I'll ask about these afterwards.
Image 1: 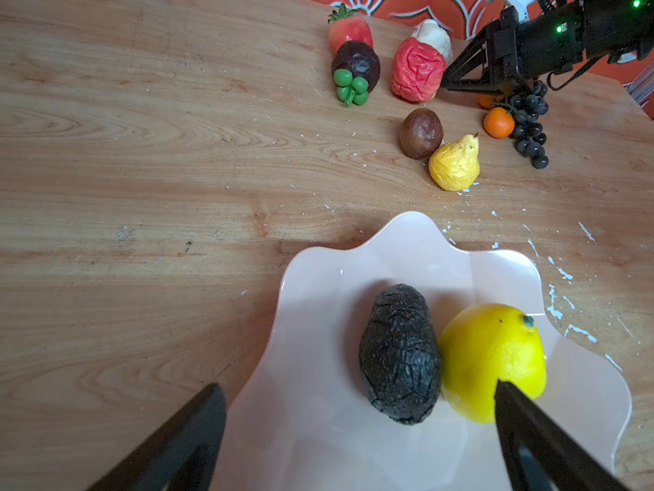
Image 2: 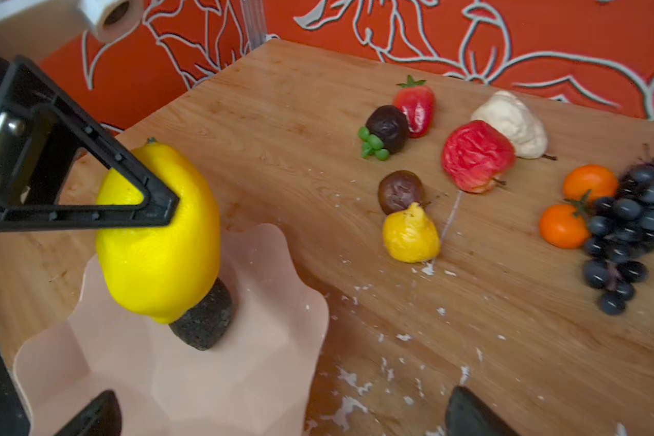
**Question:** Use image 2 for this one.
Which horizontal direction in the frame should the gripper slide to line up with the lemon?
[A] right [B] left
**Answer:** [B] left

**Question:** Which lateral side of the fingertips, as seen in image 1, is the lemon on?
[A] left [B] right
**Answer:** [B] right

